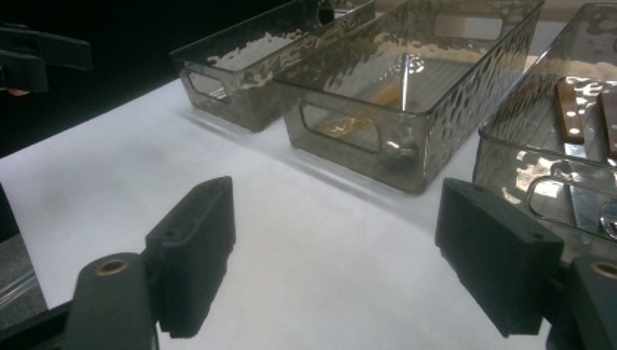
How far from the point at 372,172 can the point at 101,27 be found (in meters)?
0.63

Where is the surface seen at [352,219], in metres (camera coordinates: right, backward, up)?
(0.034, -0.253, -0.035)

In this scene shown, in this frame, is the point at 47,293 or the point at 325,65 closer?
the point at 47,293

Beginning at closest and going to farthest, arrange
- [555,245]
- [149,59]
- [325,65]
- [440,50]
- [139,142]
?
[555,245] < [325,65] < [139,142] < [440,50] < [149,59]

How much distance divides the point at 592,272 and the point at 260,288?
0.629 feet

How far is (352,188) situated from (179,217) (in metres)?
0.22

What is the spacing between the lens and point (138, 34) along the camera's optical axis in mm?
655

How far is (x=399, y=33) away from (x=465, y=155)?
0.741 feet

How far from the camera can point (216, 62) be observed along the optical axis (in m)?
0.47

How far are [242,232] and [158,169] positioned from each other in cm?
15.6

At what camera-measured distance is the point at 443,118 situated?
235 millimetres

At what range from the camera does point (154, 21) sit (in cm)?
66.9

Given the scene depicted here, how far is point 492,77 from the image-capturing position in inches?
11.48

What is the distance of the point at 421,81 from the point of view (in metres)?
0.40

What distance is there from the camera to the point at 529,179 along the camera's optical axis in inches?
7.02

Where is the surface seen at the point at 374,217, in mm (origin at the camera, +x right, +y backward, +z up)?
(51, -250, -33)

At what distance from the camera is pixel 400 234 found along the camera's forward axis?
235mm

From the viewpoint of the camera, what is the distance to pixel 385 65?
0.43 meters

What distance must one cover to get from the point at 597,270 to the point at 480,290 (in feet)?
0.08

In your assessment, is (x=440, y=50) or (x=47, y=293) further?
(x=440, y=50)

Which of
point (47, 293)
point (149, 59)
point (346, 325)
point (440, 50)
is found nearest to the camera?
point (346, 325)

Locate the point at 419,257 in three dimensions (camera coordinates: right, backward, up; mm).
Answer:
(76, -217, -56)

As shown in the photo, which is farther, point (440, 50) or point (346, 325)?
point (440, 50)
